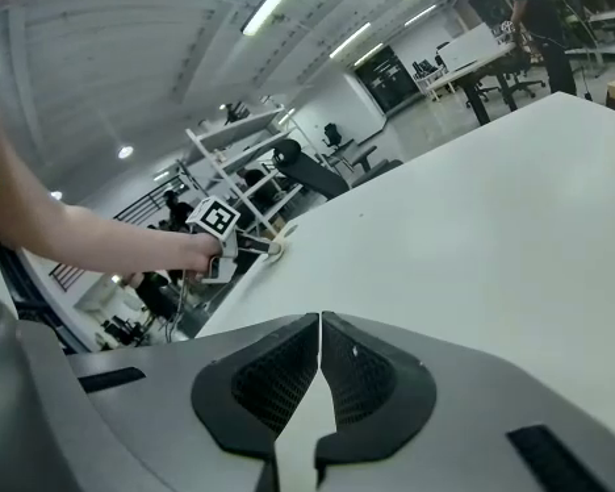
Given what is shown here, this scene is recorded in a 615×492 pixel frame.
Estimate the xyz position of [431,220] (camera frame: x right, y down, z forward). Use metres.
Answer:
(0.148, -0.028, 0.212)

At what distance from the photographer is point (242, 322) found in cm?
35.6

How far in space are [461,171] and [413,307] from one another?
0.215 metres

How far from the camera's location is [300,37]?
240.8 cm

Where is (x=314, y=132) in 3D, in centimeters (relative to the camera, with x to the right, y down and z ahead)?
(18.1, -323.2, 511.0)

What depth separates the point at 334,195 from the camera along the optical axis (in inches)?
48.26

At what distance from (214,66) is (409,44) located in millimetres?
5128

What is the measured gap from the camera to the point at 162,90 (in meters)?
1.879

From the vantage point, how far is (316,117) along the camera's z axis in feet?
15.937

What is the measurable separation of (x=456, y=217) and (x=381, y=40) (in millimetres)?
6537

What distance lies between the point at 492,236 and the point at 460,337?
9.6 centimetres

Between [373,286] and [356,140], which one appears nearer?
[373,286]

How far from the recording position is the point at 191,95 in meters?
2.417

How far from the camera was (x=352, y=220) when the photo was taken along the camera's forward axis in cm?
36.4

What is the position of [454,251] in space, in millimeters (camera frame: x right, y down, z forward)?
(136, 9, 160)

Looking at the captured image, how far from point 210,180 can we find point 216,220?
88.85 inches

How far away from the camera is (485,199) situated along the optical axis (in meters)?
0.165

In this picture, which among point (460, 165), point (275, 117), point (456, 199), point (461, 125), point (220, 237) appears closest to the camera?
point (456, 199)

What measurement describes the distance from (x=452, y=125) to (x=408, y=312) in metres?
3.410

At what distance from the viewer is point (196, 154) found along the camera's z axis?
2.167 metres

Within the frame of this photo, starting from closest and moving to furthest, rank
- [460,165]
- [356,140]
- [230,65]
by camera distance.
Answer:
[460,165] < [230,65] < [356,140]

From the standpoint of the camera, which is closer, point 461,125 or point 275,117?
point 461,125

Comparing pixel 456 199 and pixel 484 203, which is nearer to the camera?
pixel 484 203
